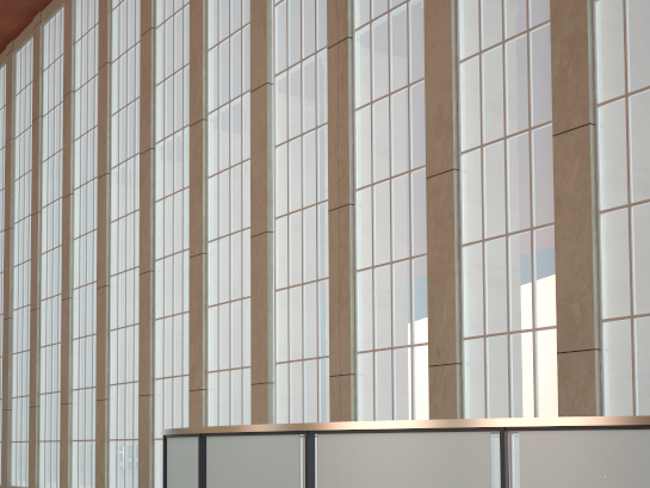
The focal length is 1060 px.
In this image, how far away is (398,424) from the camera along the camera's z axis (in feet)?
33.8

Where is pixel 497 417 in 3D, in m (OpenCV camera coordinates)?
(2.95, 2.93, 17.71)

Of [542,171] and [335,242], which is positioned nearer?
[542,171]

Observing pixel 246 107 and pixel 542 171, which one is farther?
pixel 246 107

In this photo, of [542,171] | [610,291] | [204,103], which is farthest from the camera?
[204,103]

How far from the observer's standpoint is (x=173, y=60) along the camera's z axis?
3023cm

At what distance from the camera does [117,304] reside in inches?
1271

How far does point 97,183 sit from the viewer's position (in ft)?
113

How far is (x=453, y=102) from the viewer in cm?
1945

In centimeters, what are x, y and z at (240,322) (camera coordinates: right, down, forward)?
(-206, 192, 2572)

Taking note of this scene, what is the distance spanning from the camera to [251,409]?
24.6m

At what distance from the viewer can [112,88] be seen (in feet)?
112

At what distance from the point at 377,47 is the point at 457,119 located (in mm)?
3287

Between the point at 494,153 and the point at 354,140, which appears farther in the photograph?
the point at 354,140

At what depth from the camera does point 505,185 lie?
1817 centimetres

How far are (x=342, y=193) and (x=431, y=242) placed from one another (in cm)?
324

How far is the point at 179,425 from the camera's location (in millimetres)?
28054

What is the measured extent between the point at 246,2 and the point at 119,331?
10777mm

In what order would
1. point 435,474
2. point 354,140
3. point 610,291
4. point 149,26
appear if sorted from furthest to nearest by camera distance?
point 149,26 → point 354,140 → point 610,291 → point 435,474

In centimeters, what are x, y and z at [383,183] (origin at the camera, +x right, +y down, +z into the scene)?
(117, -119, 2125)

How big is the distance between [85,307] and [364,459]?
25.4m

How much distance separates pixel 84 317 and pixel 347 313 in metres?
15.5

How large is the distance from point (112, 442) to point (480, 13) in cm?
1855
